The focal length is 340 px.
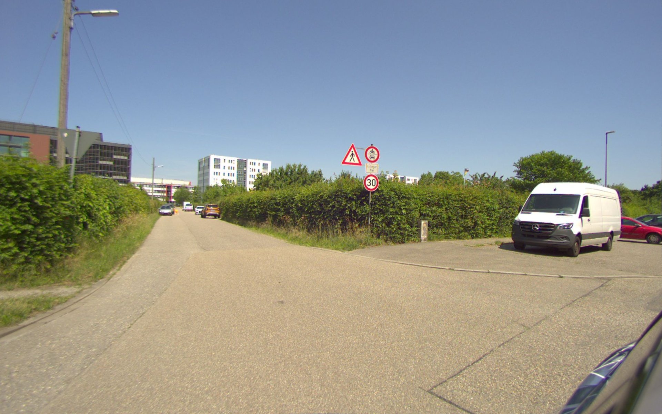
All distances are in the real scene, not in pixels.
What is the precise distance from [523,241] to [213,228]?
16.3 meters

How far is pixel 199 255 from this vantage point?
9.57 metres

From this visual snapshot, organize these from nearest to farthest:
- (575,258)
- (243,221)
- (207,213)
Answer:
(575,258) → (243,221) → (207,213)

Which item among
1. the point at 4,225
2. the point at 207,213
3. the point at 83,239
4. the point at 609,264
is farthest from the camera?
the point at 207,213

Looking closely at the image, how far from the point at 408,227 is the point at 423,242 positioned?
85 centimetres

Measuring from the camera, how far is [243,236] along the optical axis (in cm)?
1629

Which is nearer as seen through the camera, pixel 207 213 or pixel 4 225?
pixel 4 225

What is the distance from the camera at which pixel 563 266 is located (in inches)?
345

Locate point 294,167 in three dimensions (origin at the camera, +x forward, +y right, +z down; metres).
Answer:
(28.14, -2.62, -2.84)

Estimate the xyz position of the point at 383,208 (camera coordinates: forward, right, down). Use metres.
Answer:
(12.45, 2.06, 0.18)

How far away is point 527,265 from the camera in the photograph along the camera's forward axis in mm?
8640

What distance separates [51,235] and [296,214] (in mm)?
10615

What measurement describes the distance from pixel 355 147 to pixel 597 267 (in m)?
7.59

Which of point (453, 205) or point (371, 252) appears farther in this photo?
point (453, 205)

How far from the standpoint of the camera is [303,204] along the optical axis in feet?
51.9

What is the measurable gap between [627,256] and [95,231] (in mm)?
17061

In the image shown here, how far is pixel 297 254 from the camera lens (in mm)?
9942

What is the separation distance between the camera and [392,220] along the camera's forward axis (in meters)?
12.6

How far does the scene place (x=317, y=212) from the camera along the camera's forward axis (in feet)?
47.3

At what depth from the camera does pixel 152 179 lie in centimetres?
5065

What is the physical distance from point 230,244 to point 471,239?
10.1 metres

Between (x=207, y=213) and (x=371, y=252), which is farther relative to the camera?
(x=207, y=213)

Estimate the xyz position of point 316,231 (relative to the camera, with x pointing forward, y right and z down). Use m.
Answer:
(13.73, -0.41, 1.09)
